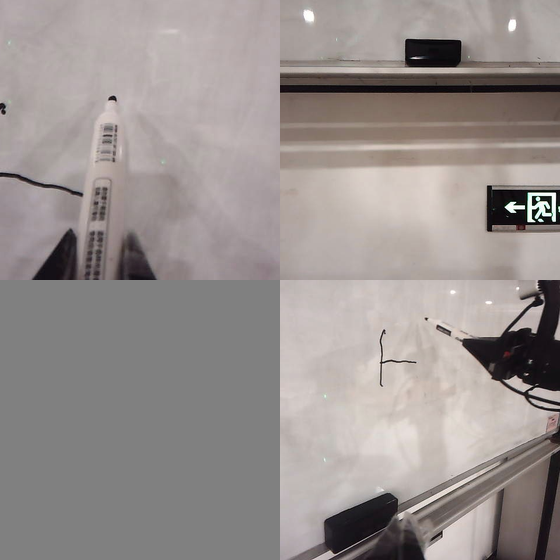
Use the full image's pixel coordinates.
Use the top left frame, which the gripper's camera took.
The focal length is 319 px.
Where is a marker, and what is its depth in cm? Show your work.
Position in the image: (103, 194)
Edges: (83, 190), (123, 192)
Size in pixels = √((123 - 83)² + (192 - 190)²) = 40 px
Actual size ≈ 1.3 cm
Depth = focal length × actual size / size in pixels = 319 × 1.3 / 40 = 10.4 cm
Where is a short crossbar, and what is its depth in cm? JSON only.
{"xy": [33, 182], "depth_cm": 20.3}
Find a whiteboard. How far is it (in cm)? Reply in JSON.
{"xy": [236, 89], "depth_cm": 17.8}
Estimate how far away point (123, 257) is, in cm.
8.4
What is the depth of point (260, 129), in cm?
18.1
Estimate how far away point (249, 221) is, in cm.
19.4
